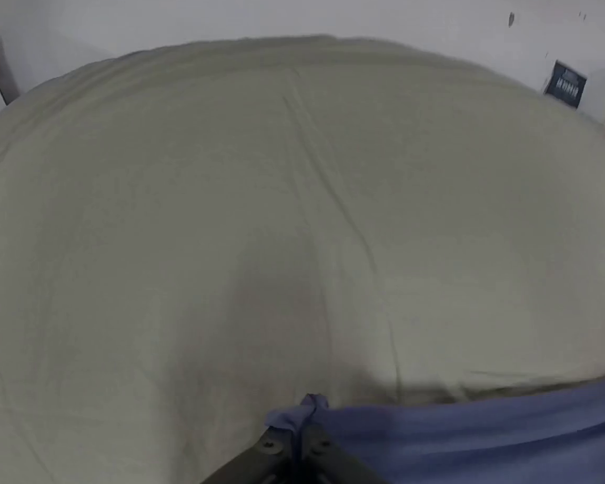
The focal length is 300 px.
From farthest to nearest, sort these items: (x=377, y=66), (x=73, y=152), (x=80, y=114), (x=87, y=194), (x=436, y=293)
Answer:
(x=377, y=66)
(x=80, y=114)
(x=73, y=152)
(x=87, y=194)
(x=436, y=293)

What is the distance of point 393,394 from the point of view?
0.140m

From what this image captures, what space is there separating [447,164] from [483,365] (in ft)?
0.680

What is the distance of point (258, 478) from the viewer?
61 mm

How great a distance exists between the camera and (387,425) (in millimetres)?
112

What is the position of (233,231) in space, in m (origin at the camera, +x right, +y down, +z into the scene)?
(-0.048, -0.008, 0.207)

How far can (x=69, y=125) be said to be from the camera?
1.135 ft

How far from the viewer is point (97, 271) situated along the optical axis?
181mm

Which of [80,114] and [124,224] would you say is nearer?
[124,224]

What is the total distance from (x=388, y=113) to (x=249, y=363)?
33.3 cm

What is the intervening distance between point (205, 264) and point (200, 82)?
0.353m

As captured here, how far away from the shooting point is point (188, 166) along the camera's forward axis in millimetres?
257

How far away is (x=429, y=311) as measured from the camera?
173 millimetres

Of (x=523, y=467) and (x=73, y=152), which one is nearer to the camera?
(x=523, y=467)

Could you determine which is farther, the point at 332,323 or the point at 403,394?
the point at 332,323

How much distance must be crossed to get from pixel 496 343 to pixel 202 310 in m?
0.187

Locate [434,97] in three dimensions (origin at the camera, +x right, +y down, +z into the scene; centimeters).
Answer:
(20.5, -23.5, 41.6)

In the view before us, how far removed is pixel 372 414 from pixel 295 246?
0.388 ft

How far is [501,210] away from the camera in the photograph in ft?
0.806

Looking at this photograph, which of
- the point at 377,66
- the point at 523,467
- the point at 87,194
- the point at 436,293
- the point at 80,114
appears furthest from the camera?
the point at 377,66

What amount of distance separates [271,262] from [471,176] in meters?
0.226

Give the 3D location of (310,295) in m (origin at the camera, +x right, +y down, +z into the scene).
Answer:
(0.005, 0.032, 0.176)

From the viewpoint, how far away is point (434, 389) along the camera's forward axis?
0.142 metres
